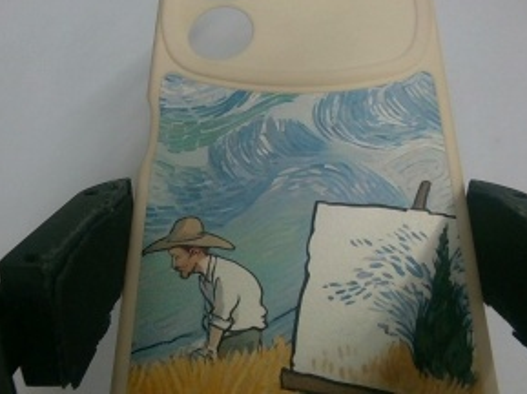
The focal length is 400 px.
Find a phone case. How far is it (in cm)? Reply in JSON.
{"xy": [303, 289], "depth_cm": 7.9}
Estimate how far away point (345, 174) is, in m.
0.087
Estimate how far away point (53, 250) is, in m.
0.064
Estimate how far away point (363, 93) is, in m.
0.094
